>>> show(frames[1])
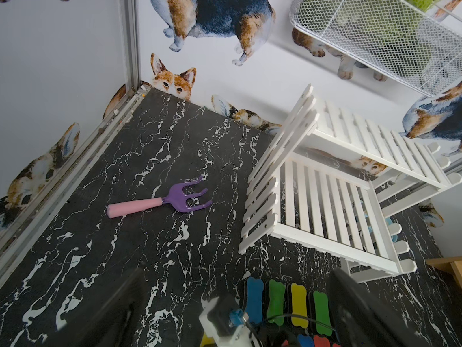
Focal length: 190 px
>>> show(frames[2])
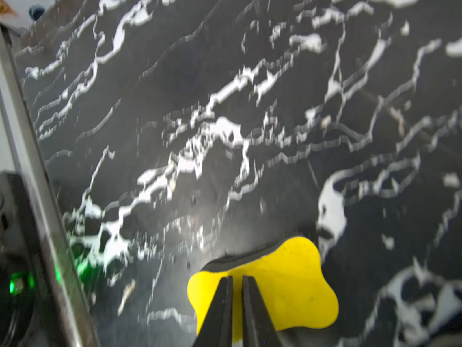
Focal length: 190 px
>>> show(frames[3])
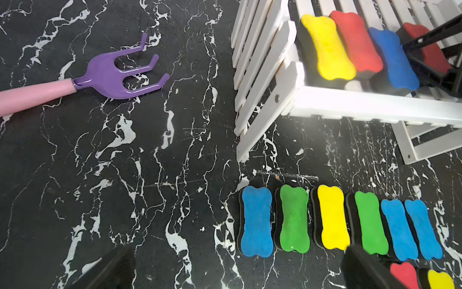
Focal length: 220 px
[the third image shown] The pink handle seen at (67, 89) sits 27 cm from the camera.
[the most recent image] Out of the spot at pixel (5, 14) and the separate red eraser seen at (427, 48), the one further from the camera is the spot at pixel (5, 14).
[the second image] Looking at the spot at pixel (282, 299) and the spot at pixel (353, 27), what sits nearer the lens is the spot at pixel (282, 299).
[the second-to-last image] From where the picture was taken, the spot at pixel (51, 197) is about 17 cm away.
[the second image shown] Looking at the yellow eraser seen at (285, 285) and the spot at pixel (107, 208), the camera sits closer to the yellow eraser seen at (285, 285).
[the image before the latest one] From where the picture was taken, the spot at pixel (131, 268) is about 14 cm away.
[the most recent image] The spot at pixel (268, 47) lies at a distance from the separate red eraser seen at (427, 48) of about 17 cm.
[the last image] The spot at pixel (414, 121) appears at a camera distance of 19 cm.
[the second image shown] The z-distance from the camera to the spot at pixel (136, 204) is 14 cm.
